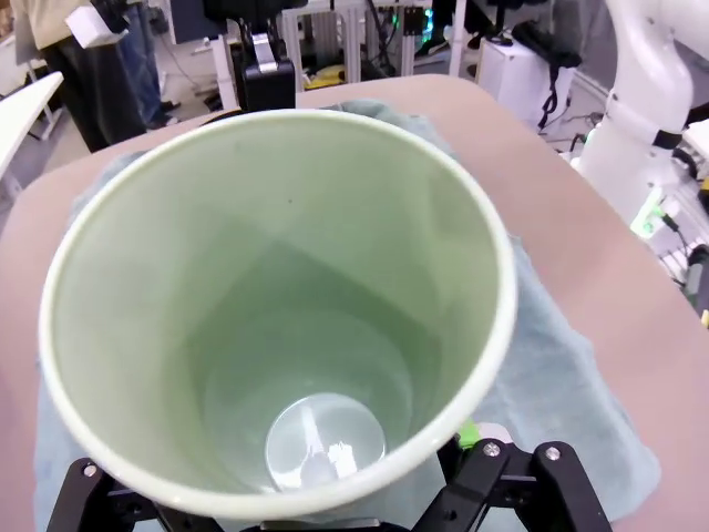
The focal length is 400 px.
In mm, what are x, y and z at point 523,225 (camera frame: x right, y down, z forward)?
(143, -40, 301)

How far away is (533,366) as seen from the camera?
0.698 ft

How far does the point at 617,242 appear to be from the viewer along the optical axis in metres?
0.289

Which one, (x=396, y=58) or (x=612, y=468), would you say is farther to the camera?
(x=396, y=58)

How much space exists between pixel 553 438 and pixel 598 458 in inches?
1.16

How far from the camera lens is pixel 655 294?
0.255 m

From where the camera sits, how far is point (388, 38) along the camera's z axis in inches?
68.25

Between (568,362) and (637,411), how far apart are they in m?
0.072

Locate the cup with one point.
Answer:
(277, 310)

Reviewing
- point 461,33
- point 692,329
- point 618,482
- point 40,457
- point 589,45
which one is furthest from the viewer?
point 589,45

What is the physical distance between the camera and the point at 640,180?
41.9 centimetres

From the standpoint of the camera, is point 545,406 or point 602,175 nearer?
point 545,406

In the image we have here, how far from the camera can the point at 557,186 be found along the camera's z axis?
333 millimetres

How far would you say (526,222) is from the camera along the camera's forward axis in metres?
0.305

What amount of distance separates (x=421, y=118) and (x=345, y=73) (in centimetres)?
159.0

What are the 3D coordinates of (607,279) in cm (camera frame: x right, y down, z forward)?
(20.2, 0.4, 26.5)

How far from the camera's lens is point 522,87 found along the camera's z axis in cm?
169.6

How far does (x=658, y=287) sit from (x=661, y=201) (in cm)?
30.2
